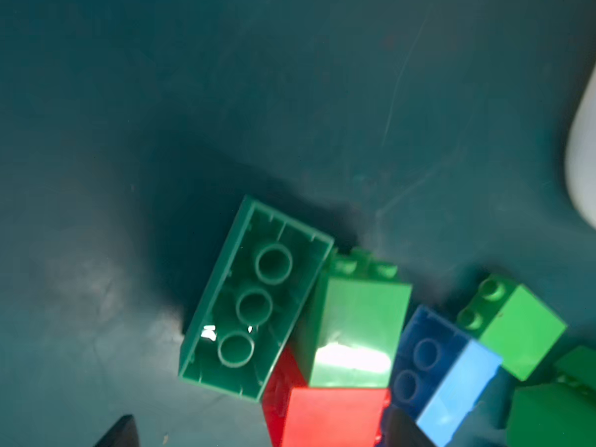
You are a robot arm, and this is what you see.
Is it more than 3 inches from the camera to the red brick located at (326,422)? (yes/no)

yes

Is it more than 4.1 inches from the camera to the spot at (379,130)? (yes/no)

yes

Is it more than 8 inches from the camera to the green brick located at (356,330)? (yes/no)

no

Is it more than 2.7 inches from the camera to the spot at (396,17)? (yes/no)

yes

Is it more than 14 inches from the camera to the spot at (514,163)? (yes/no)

no

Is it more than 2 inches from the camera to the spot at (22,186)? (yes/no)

yes

